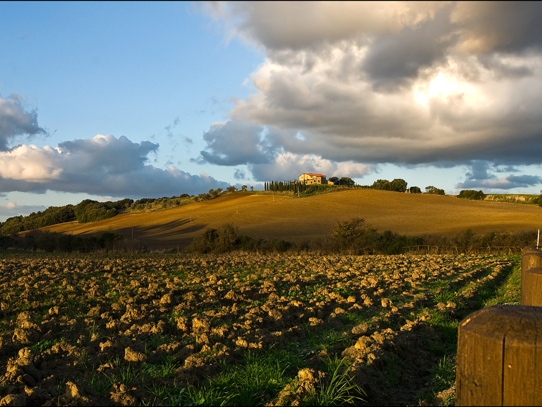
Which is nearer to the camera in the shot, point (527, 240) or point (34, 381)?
point (34, 381)

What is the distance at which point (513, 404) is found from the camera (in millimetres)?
1499

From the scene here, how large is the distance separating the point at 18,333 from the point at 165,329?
7.78 feet

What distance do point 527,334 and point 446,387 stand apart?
12.1 ft

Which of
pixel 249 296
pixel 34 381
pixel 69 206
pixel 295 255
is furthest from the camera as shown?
pixel 69 206

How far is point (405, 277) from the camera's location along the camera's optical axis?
12822 millimetres

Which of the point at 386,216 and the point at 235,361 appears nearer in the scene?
the point at 235,361

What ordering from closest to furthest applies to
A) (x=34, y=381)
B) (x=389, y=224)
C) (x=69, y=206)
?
(x=34, y=381) < (x=389, y=224) < (x=69, y=206)

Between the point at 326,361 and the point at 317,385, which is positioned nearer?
the point at 317,385

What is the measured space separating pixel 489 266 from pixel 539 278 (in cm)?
1372

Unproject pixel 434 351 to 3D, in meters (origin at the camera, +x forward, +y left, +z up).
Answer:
(5.90, -2.39, -2.17)

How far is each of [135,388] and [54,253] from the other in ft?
127

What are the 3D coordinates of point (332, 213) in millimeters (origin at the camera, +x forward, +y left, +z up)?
(66416, -10074, -1700)

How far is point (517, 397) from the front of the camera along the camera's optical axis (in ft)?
4.87

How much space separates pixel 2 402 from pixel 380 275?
1126cm

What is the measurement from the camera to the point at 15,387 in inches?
182

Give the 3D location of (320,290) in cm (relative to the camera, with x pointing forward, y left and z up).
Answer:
(1022, -125, -220)

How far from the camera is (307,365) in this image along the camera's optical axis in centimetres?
498

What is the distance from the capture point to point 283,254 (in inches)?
1191

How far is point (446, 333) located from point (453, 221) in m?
56.9

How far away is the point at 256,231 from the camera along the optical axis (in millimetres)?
53205

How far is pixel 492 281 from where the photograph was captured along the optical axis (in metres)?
12.3

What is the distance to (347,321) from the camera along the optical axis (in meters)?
7.40
